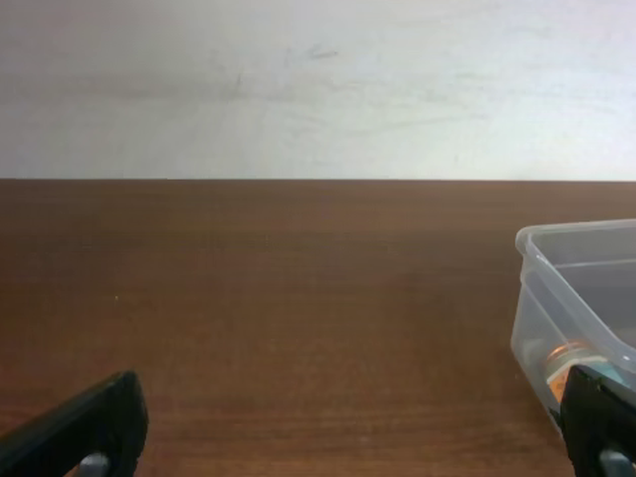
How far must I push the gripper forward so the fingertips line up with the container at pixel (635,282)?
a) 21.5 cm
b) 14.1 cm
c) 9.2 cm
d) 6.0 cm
a

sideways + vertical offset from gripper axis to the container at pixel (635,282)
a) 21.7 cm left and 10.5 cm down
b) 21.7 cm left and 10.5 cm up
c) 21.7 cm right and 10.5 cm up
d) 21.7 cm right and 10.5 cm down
d

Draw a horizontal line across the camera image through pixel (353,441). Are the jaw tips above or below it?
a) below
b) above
b

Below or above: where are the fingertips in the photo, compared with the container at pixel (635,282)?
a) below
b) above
a

